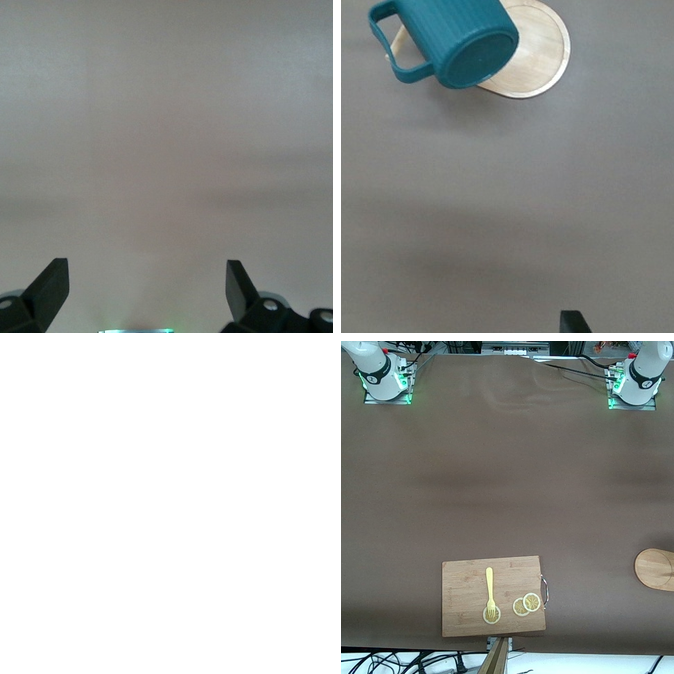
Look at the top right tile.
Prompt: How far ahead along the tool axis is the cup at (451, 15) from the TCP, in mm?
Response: 145

